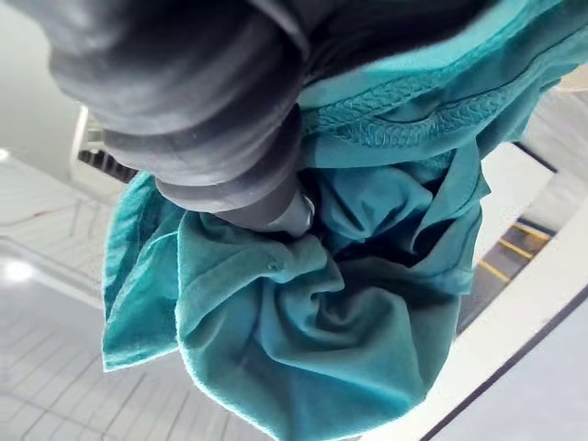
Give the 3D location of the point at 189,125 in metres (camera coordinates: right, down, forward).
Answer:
(-0.017, -0.019, 0.049)

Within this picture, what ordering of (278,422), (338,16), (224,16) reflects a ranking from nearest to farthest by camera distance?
(224,16) → (338,16) → (278,422)

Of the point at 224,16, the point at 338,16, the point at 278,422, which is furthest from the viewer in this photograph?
the point at 278,422

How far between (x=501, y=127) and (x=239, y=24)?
107mm

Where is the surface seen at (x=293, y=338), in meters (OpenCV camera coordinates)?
(0.002, 0.035, 0.090)

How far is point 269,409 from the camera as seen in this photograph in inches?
3.36

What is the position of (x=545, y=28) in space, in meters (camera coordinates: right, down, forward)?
(0.072, -0.057, 0.076)

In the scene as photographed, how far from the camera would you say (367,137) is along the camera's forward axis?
0.275 feet

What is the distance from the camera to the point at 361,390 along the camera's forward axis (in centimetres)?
9.2

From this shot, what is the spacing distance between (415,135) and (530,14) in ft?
0.14

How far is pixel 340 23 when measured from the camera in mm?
64

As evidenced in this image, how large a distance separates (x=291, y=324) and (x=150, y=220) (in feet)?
0.21

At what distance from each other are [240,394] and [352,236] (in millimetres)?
64

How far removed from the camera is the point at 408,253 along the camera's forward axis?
116 millimetres

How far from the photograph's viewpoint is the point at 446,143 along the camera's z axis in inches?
3.47

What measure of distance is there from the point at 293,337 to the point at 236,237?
0.122 ft

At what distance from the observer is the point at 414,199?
4.02 inches

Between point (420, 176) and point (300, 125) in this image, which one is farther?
point (420, 176)

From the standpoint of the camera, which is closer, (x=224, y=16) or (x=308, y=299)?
(x=224, y=16)

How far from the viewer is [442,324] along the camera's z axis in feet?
0.36

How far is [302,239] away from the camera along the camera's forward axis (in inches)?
3.71
